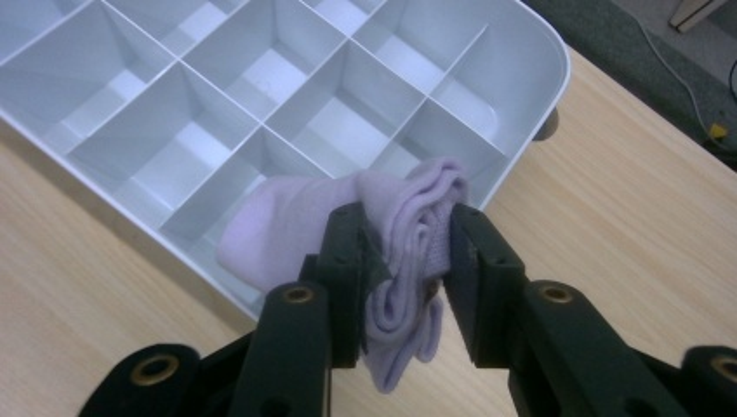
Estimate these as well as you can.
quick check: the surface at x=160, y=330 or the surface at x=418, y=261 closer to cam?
surface at x=418, y=261
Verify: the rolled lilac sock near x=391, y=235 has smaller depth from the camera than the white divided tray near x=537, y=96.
yes
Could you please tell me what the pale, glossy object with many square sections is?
It is a plastic tray divided into compartments.
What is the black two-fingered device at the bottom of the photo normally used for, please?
It is a gripper, normally used for grasping and moving objects.
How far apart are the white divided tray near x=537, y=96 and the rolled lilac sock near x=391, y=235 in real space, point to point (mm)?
205
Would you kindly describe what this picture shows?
A black gripper is holding a folded lilac fabric item, which looks like a sock, over a white compartmented tray on a light wooden table.
